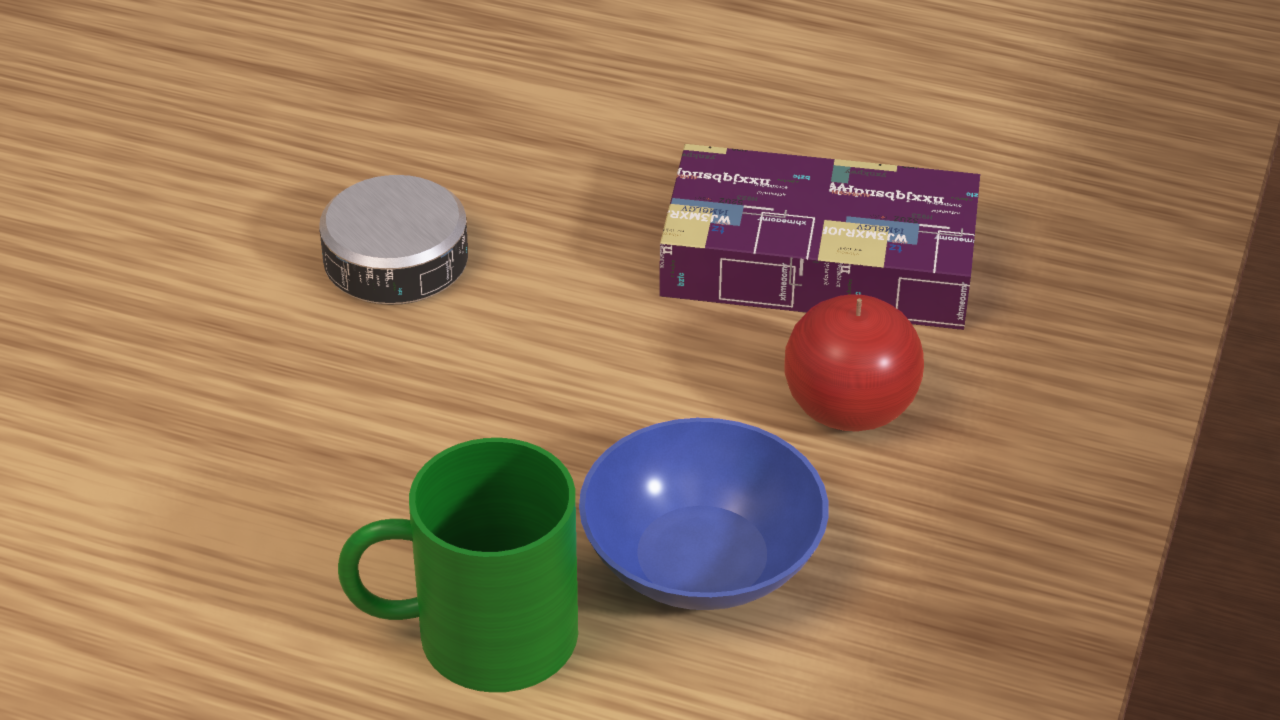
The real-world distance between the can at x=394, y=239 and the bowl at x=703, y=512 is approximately 26 centimetres.
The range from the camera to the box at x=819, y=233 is 134 centimetres.
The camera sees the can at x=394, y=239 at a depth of 135 centimetres.
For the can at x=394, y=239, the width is 8 centimetres.
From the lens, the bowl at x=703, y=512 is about 123 centimetres away.
